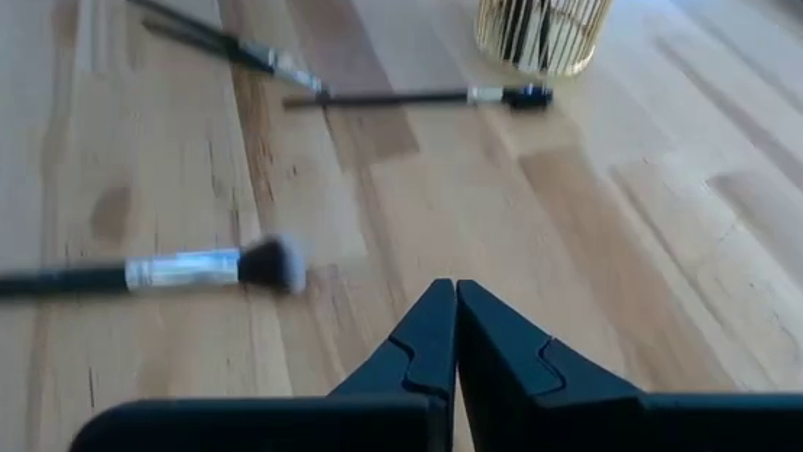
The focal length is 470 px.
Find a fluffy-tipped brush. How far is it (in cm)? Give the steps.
Position in the image: (162, 273)
Edges: (5, 272), (302, 264)
Size in pixels = √((302 − 5)² + (272 − 264)²) = 297 px
Real size ≈ 12.7 cm
Distance from the camera = focal length × real size ÷ size in pixels = 470 × 12.7 ÷ 297 = 20.1 cm
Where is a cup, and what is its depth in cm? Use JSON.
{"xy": [546, 7], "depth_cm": 25.6}
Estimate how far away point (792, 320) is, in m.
0.20
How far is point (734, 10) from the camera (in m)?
0.33
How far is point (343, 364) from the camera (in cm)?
18.1
